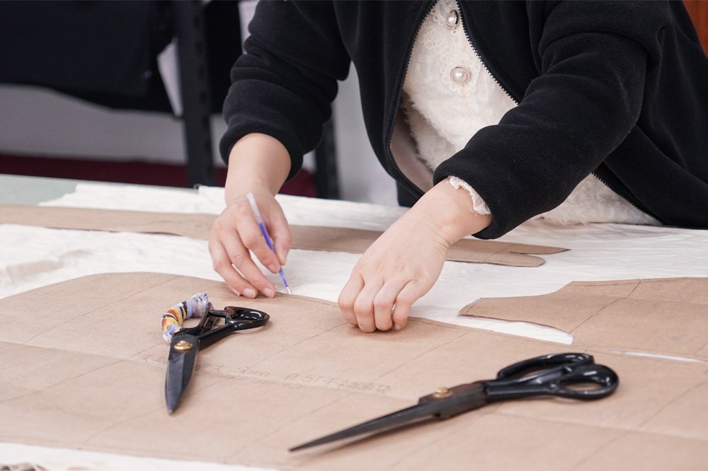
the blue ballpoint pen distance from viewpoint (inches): 50.1
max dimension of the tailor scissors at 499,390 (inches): 9.7
